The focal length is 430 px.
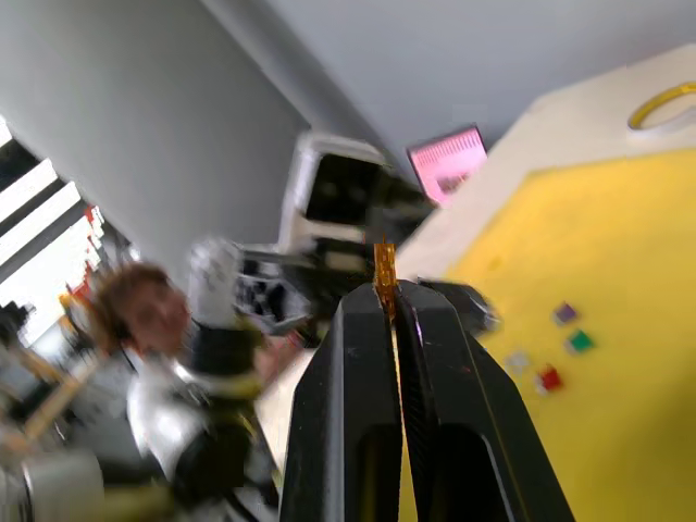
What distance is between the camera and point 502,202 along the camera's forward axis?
0.600 metres

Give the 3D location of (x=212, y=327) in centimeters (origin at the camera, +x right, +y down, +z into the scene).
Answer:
(-10.3, 5.4, 32.1)

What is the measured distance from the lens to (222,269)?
1.015ft

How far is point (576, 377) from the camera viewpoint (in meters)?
0.295

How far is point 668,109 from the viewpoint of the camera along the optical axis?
0.507 m

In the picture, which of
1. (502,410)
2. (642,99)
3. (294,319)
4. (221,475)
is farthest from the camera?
(642,99)

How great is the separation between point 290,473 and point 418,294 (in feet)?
0.138

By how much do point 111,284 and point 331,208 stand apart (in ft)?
2.545

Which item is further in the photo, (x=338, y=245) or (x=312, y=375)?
(x=338, y=245)

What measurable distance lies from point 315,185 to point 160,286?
747mm

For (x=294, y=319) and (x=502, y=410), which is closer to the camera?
(x=502, y=410)

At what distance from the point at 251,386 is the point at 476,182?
54.0cm

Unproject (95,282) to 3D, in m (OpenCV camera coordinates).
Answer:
(-0.510, 0.052, 0.843)

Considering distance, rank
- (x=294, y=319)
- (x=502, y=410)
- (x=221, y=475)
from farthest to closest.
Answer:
(x=221, y=475)
(x=294, y=319)
(x=502, y=410)

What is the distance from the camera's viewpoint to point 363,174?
0.744ft

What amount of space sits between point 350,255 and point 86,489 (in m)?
0.240

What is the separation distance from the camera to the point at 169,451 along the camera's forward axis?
0.302m

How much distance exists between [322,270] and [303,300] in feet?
0.067

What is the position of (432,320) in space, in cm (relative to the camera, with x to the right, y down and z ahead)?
(1.4, 1.1, 7.4)

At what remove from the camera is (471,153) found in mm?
1129

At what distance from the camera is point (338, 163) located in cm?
22.1

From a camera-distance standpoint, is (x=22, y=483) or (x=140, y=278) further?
(x=140, y=278)

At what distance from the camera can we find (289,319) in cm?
20.8
